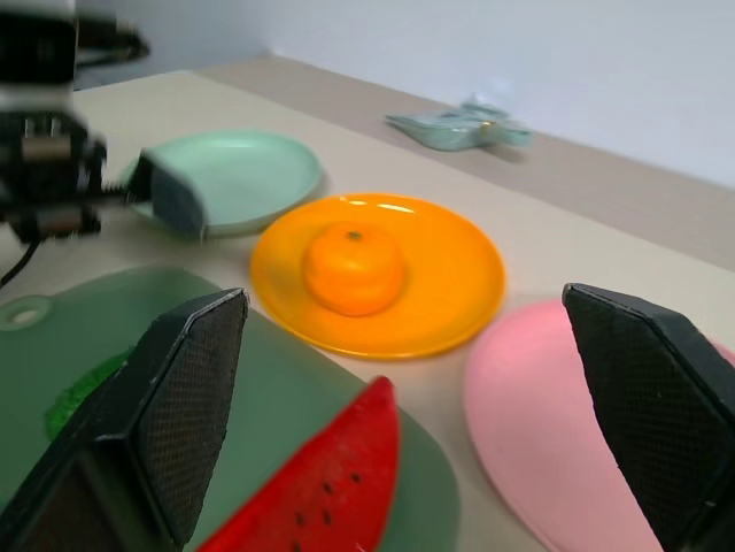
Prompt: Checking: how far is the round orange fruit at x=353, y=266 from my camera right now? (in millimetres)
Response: 301

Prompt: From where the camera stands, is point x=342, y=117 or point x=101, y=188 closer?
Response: point x=101, y=188

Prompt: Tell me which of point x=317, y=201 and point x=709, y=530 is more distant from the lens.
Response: point x=317, y=201

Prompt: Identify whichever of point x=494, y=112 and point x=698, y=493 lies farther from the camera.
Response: point x=494, y=112

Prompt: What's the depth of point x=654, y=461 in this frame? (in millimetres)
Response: 70

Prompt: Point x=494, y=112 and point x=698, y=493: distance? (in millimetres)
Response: 642

